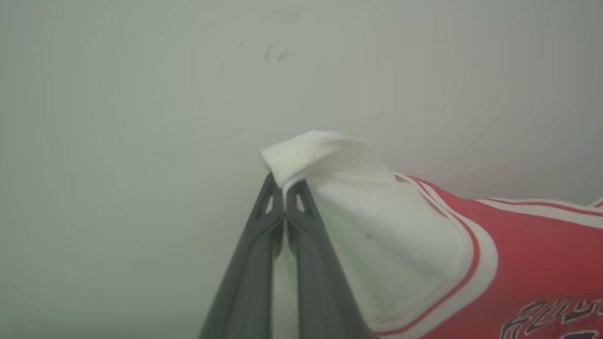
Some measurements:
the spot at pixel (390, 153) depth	27.2 cm
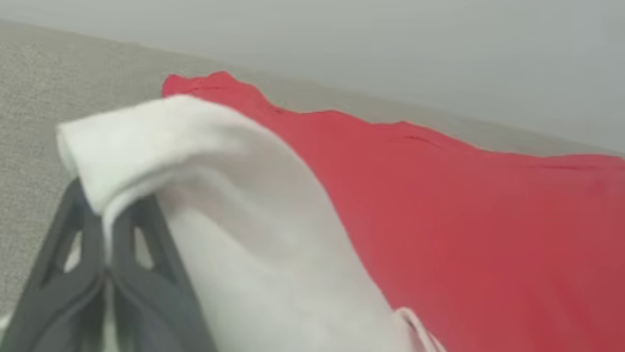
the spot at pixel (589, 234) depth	40.2 cm
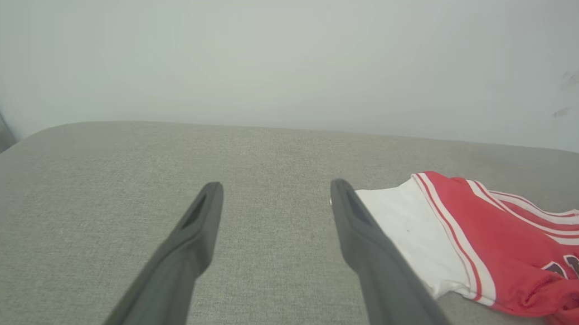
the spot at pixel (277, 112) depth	65.7 cm
